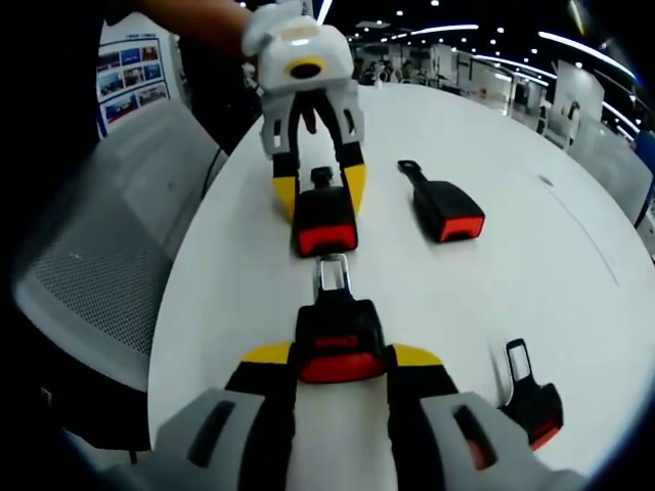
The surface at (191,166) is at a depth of 31.4 cm.
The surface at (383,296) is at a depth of 15.0 cm.
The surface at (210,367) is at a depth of 12.0 cm.
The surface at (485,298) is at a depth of 13.6 cm.
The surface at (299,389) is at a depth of 11.1 cm.
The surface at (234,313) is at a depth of 14.9 cm.
